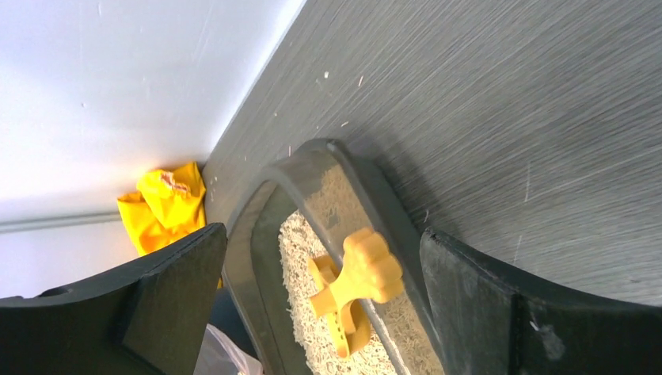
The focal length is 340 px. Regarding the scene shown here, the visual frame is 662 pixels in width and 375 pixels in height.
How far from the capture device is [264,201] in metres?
0.387

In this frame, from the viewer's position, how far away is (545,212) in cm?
23.0

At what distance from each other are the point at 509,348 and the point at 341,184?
0.686ft

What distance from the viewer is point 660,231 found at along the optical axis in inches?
7.28

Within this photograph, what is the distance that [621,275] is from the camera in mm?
200

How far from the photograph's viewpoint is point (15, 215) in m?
0.802

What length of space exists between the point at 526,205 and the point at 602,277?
6.0cm

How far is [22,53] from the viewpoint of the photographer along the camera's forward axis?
41.8 centimetres

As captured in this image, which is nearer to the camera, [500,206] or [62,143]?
[500,206]

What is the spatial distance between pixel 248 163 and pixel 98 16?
0.944 feet

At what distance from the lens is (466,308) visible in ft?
0.319

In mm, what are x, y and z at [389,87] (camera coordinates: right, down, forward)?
(57, -96, 330)

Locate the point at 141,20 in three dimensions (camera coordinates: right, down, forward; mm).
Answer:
(-236, -208, 421)

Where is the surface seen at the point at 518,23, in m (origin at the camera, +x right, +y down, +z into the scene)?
(0.128, -0.113, 0.235)

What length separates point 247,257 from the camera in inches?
16.60

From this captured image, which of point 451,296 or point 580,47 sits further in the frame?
point 580,47

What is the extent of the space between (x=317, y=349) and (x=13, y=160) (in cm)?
64.5

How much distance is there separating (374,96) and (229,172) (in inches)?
16.33

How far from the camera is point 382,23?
332 millimetres

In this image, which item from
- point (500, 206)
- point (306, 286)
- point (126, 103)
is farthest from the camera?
point (126, 103)

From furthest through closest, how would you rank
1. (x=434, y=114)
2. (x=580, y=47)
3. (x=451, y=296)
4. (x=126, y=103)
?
(x=126, y=103) → (x=434, y=114) → (x=580, y=47) → (x=451, y=296)

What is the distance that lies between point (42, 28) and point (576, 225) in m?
0.567

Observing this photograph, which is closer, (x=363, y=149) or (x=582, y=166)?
(x=582, y=166)
